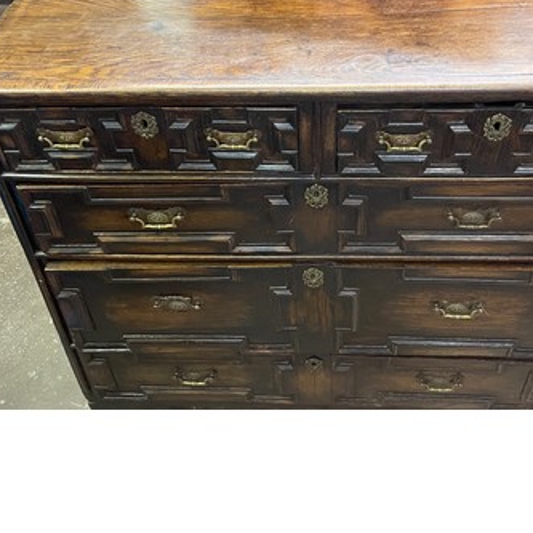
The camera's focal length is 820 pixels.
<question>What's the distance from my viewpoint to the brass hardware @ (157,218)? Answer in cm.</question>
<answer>Around 120.9 cm.</answer>
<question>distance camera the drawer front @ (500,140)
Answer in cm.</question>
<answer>Around 111.3 cm.</answer>
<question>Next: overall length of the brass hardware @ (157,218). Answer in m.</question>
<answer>Around 0.080 m.</answer>
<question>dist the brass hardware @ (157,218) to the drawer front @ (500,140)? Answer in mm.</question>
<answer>Around 503 mm.</answer>
